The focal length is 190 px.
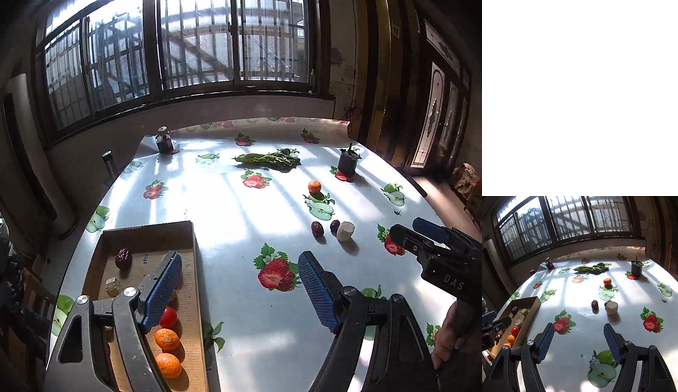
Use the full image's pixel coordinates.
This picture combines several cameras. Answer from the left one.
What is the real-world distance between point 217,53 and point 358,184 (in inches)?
50.33

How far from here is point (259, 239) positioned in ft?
1.059

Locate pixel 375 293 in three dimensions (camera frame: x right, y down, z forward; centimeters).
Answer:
(22.2, 14.7, 21.7)

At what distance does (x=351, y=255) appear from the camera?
0.279m

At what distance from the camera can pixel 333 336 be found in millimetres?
182

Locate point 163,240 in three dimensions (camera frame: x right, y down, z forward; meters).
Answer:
(-0.142, 0.070, 0.320)

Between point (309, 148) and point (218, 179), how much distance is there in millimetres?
357

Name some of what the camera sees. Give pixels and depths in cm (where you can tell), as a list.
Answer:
- dark fruit (334, 225): 32.1 cm
- cardboard tray (193, 256)
- red tomato (168, 316): 19.4 cm
- red date (123, 258): 26.5 cm

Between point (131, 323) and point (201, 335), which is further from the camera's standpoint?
point (201, 335)

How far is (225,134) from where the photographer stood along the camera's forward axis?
2.204 ft

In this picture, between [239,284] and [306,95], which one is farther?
[306,95]

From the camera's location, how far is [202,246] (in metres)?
0.316

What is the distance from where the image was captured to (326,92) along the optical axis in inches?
44.79

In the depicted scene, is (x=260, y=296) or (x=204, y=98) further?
(x=204, y=98)

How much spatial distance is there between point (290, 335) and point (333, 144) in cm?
67.0

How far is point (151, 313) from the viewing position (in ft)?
0.224

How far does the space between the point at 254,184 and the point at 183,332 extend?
13.88 inches

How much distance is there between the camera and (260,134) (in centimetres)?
66.8
